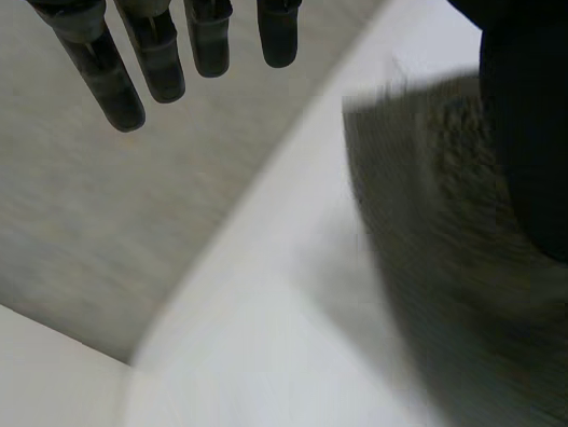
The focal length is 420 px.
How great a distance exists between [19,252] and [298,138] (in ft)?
1.22

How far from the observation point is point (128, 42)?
498 mm

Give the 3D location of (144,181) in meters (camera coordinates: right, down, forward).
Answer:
(-0.176, -0.040, 0.540)

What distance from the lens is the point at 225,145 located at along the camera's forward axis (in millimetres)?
555

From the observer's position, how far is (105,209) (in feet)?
1.76

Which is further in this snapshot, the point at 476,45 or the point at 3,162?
the point at 3,162

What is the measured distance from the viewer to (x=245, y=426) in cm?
24.1

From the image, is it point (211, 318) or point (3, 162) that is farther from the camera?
point (3, 162)

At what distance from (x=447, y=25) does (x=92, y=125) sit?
404mm

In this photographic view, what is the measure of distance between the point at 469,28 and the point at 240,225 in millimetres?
310

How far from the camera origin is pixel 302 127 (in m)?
0.54

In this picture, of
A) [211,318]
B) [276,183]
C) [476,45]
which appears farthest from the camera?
[276,183]

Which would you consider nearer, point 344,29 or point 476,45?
point 476,45

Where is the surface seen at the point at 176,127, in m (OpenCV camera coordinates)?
(-0.135, -0.108, 0.535)

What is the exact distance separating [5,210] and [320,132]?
385mm

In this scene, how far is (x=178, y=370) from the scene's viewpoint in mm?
387

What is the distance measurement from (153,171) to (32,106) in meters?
0.15

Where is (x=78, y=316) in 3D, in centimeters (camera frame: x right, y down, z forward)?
(-27.1, 13.6, 55.6)

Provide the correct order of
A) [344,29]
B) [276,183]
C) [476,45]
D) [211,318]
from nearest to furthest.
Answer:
[476,45] < [211,318] < [276,183] < [344,29]

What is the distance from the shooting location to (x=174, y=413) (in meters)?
0.34

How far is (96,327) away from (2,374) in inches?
5.77

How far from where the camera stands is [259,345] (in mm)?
285

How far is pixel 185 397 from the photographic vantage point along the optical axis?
1.098 feet
